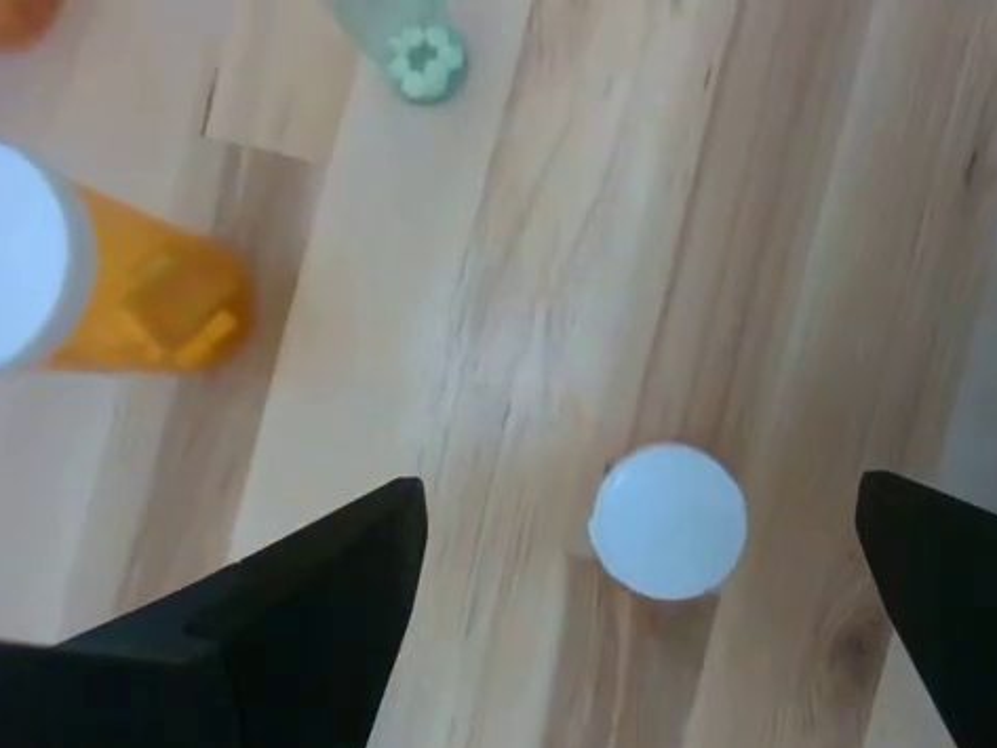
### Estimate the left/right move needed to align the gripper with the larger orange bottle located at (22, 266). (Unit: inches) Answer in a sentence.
The side offset from the fingertips to the larger orange bottle located at (22, 266) works out to 4.2 in to the left.

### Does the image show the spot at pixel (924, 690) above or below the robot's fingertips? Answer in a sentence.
The spot at pixel (924, 690) appears below the robot's fingertips in the image.

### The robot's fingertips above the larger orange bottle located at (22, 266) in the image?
No.

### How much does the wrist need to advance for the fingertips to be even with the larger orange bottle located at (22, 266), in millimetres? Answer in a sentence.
Measured along the approach axis, the fingertips are short of the larger orange bottle located at (22, 266) by 21 mm.

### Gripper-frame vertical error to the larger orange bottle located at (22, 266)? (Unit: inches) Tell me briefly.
Move the gripper 1.4 in up.

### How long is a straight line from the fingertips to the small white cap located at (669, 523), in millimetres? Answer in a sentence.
From the fingertips, the distance to the small white cap located at (669, 523) comes to 6 mm.

